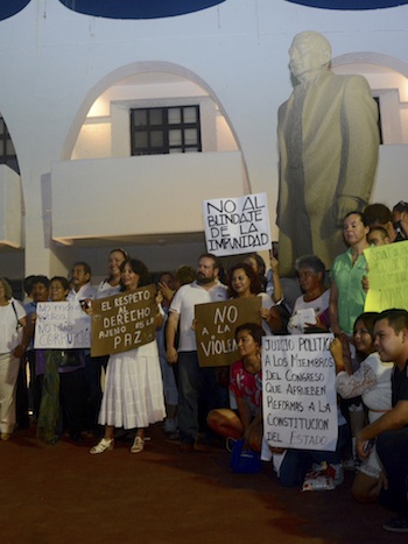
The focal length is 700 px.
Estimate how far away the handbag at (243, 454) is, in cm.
524.6
